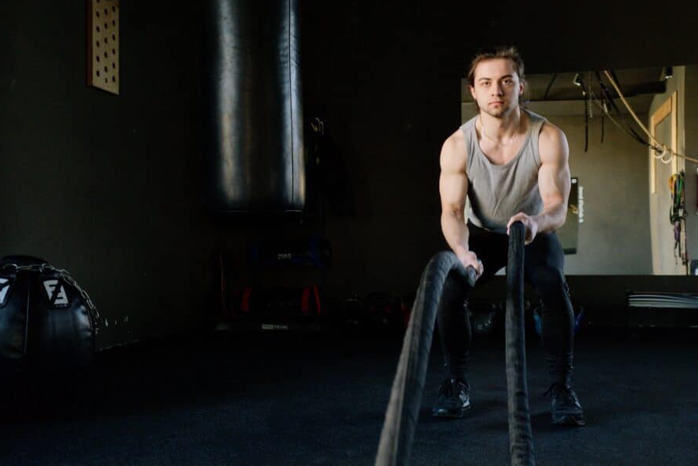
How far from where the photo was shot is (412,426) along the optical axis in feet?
2.81

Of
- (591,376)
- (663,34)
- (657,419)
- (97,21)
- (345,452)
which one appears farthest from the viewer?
(663,34)

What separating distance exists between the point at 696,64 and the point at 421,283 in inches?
165

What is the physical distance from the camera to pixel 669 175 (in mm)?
4786

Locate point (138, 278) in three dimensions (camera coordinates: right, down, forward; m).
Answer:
(-1.19, 0.26, 3.96)

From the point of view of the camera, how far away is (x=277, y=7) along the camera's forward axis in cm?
345

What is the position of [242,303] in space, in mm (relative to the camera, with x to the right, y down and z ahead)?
(-697, 457, 4557)

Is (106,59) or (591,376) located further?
(106,59)

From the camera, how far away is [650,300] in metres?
4.31

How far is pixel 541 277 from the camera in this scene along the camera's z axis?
218 cm

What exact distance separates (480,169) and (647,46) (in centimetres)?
297

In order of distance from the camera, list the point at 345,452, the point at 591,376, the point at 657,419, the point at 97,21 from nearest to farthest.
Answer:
the point at 345,452 → the point at 657,419 → the point at 591,376 → the point at 97,21

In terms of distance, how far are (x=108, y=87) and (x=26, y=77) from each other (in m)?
0.58

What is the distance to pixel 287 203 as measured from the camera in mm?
3583

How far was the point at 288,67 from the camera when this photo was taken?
3.55m

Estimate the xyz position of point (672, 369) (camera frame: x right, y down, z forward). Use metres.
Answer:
(1.46, 0.61, 3.17)

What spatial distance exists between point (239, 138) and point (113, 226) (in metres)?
0.87

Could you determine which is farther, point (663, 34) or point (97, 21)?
point (663, 34)

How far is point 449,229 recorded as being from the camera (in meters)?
2.10

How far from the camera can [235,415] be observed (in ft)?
7.66

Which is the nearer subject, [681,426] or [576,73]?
[681,426]

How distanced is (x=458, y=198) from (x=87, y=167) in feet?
7.09

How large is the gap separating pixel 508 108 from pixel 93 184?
7.65ft
